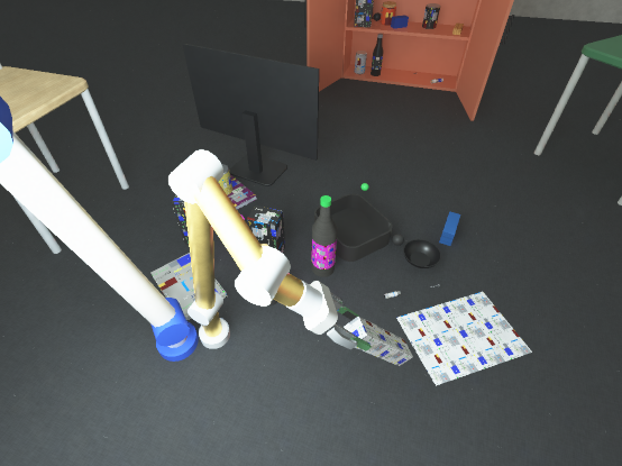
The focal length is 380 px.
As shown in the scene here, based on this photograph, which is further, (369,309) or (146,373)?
(369,309)

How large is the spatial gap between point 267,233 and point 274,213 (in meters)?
0.064

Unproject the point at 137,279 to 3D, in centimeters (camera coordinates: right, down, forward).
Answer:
(-37.9, 10.1, 81.0)

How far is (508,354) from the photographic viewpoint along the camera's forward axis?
106.2 centimetres

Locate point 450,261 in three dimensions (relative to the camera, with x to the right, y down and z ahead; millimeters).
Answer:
(465, 93, 1291)

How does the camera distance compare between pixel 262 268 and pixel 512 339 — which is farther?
pixel 512 339

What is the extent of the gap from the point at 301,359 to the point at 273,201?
0.670 m

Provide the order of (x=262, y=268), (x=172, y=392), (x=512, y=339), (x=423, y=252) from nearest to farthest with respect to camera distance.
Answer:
(x=262, y=268)
(x=172, y=392)
(x=512, y=339)
(x=423, y=252)

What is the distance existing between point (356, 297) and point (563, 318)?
59.4 cm

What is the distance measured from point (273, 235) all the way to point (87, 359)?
0.630 m

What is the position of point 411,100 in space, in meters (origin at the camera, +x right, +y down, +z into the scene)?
(0.553, -0.733, 2.100)

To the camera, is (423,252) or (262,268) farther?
(423,252)

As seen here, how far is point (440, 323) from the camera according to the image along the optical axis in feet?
3.688

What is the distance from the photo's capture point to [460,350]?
3.499ft

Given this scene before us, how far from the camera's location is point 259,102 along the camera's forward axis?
1398 mm

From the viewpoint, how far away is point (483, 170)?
164.9cm

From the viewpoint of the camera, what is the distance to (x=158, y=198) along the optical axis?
1513mm

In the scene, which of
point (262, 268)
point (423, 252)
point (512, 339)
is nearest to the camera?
point (262, 268)

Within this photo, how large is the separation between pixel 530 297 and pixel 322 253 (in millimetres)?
648

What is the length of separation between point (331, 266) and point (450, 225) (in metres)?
0.451

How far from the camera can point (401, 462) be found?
2.877 feet

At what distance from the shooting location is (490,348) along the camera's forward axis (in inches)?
42.23

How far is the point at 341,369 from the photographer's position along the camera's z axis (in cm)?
102.3
